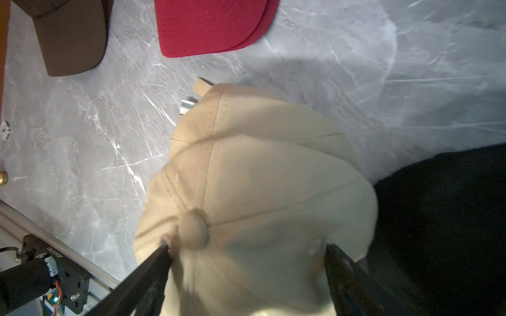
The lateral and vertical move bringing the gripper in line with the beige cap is 6mm right and 33mm up.
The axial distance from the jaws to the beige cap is 9mm.
